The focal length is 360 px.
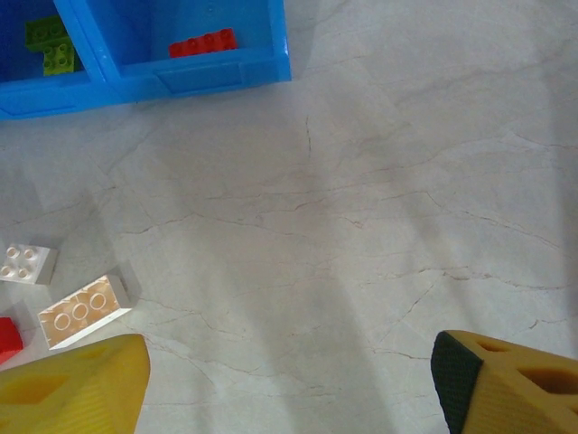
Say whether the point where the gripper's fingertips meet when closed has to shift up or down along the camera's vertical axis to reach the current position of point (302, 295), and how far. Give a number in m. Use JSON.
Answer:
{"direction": "down", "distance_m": 0.028}

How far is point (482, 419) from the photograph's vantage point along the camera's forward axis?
72 mm

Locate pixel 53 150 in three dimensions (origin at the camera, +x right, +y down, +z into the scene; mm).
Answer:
(-227, -66, 345)

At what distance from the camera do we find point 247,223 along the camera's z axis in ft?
1.017

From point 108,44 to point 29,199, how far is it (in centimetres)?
16.8

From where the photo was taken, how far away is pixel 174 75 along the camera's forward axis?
0.297 metres

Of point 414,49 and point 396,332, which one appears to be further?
point 414,49

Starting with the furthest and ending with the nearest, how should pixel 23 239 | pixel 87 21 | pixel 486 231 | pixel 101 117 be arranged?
pixel 101 117 → pixel 23 239 → pixel 486 231 → pixel 87 21

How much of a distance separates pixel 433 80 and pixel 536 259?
0.587ft

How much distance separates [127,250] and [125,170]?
7.6 cm

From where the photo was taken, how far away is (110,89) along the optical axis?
11.87 inches

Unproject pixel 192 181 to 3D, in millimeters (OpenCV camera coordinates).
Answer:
(-84, -34, 324)

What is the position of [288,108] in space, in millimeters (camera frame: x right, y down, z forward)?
(4, -104, 334)

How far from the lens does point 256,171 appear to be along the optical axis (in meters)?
0.321

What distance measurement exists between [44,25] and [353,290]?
40.8cm

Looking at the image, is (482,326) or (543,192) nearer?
(482,326)

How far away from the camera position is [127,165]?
1.095 ft

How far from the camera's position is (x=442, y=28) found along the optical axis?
0.340 metres

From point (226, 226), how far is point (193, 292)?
62 millimetres

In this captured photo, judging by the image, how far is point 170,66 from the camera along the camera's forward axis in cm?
29.1

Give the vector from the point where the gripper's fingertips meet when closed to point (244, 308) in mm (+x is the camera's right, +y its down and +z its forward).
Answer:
(-35, 40, 200)

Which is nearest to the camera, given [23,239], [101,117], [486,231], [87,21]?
[87,21]

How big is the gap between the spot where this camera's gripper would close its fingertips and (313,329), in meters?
0.200

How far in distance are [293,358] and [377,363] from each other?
0.065 meters

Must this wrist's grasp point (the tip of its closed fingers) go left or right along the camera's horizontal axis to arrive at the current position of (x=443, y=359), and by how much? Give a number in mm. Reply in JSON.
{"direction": "right", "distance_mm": 38}

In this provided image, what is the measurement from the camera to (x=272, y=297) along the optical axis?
0.293 meters

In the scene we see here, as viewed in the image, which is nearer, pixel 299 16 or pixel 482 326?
pixel 482 326
